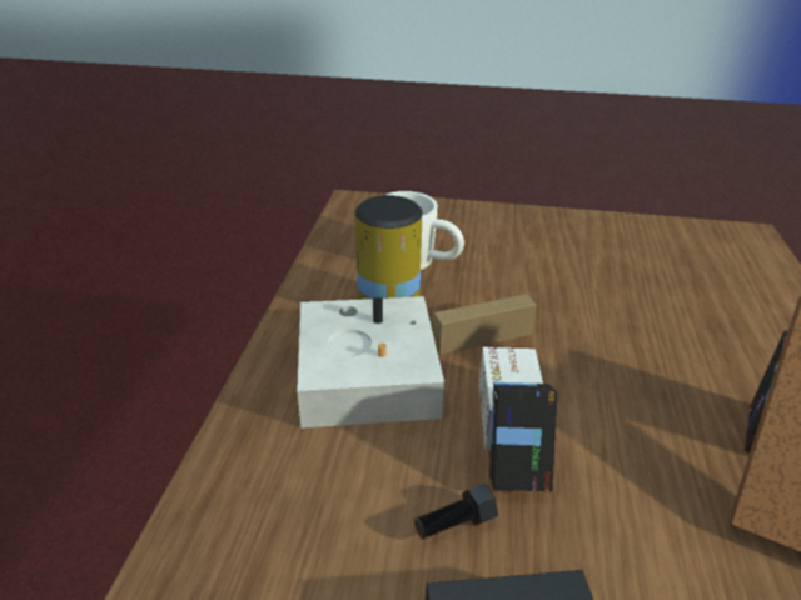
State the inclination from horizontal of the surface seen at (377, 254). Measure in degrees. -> 90
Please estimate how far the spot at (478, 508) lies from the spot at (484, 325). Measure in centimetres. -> 21.3
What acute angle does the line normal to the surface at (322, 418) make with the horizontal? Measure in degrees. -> 0
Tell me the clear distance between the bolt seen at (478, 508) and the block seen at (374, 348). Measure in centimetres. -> 8.6
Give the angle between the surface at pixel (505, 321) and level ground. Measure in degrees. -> 90
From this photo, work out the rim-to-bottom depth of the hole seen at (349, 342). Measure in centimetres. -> 0.4
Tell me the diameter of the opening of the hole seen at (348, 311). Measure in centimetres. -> 1.8
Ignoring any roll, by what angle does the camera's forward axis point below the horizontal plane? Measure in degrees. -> 35
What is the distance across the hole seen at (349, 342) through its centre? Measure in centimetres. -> 3.9
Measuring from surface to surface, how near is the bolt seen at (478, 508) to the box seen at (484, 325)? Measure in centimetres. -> 17.0
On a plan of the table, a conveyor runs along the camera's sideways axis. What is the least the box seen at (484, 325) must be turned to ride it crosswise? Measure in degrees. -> 70
